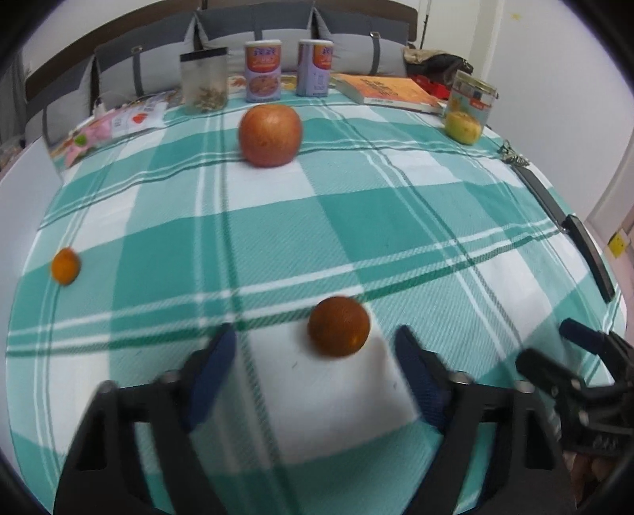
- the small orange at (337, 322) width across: 2.9 cm
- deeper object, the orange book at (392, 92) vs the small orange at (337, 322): The orange book
